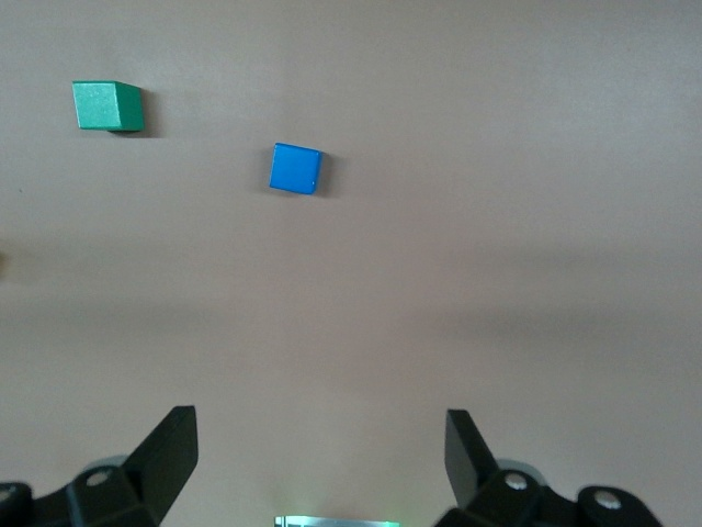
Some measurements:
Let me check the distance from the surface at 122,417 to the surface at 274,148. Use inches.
17.7
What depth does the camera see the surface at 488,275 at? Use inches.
21.3
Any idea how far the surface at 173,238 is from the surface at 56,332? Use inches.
8.9
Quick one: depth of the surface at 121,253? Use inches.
21.7
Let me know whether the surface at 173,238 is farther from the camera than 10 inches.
Yes.
